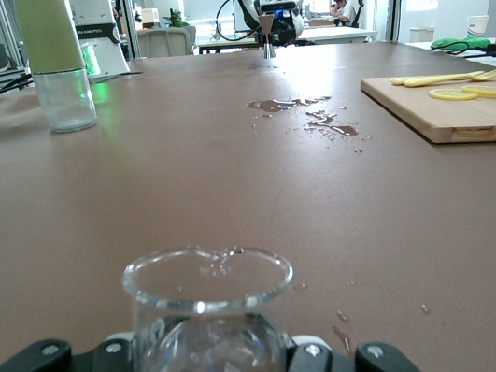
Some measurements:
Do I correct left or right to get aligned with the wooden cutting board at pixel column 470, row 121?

right

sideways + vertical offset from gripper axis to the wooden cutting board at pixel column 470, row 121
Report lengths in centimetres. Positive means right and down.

(25, -10)

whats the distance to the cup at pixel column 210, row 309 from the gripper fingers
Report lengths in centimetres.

4

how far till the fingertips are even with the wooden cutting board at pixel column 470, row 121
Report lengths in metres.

0.22

